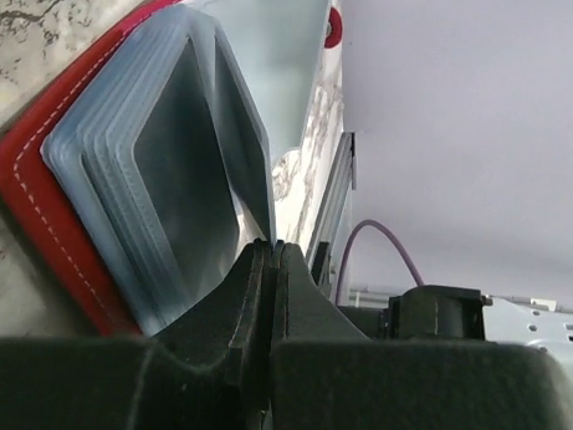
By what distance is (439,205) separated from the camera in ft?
2.25

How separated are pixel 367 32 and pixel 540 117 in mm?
234

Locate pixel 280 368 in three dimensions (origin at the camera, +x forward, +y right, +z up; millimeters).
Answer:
(34, 0, -10)

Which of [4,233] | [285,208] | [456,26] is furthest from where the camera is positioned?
[456,26]

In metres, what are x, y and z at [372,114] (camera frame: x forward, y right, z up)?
(0.623, 0.111, 0.129)

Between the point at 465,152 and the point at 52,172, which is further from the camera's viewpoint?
the point at 465,152

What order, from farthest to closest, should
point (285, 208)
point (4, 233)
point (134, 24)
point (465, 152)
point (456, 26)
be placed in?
point (465, 152), point (456, 26), point (285, 208), point (134, 24), point (4, 233)

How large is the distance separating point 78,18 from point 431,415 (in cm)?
11.8

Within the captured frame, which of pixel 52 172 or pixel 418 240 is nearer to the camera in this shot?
pixel 52 172

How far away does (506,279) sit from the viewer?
72.7 centimetres

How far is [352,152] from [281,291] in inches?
22.88

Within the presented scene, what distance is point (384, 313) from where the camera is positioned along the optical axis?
1.443 feet

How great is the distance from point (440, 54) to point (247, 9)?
44.7 cm

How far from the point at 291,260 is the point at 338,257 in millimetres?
532

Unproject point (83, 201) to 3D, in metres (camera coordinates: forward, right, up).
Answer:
(0.105, -0.043, 0.003)

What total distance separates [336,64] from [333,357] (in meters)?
0.51

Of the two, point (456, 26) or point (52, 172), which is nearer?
point (52, 172)

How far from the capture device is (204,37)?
14.2cm

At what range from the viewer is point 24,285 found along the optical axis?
4.15 inches

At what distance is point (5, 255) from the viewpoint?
0.327 feet

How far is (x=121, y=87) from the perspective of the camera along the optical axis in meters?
0.11

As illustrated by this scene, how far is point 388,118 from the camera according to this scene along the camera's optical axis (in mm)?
622

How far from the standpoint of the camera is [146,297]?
0.423 feet
